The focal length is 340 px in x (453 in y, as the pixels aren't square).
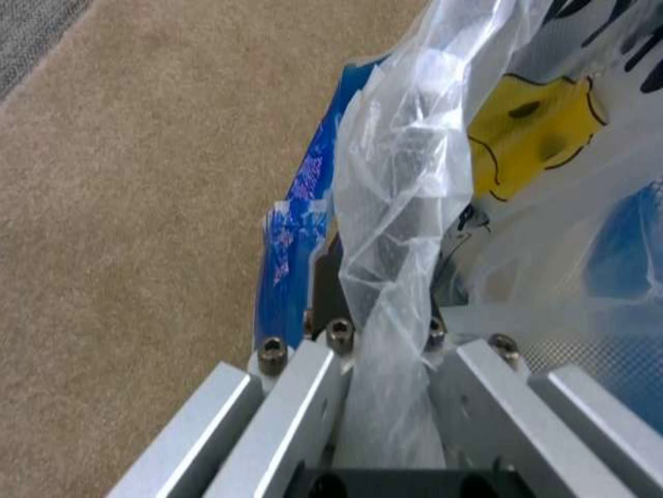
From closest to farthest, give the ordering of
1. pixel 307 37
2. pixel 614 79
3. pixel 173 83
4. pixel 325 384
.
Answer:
1. pixel 325 384
2. pixel 614 79
3. pixel 173 83
4. pixel 307 37

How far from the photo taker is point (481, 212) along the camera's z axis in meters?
0.249

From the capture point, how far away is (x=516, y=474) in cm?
6.6

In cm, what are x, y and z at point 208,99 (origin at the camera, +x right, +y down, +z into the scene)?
(-15.8, -14.8, 43.5)

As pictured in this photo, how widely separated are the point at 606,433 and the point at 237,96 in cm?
45.9

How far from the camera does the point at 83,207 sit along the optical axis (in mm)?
364

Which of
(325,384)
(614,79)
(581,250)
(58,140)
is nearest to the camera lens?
(325,384)

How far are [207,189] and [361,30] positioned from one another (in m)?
0.314

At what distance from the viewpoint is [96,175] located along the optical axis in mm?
375

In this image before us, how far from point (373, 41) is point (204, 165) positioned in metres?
0.308

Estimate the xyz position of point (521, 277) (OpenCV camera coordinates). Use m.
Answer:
(0.148, 0.016, 0.255)

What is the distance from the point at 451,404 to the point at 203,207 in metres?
0.368

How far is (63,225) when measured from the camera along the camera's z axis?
354mm

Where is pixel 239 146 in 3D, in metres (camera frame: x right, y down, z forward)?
(-0.116, -0.101, 0.431)

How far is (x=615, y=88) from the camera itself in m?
0.165

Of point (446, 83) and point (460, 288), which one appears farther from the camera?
point (460, 288)

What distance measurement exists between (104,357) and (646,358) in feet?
1.449

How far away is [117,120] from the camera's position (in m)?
0.396

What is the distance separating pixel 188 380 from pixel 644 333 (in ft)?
1.239

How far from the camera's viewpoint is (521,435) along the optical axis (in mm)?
66

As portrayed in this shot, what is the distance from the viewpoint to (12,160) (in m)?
0.356

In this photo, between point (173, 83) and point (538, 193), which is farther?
point (173, 83)

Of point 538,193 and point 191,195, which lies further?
point 191,195
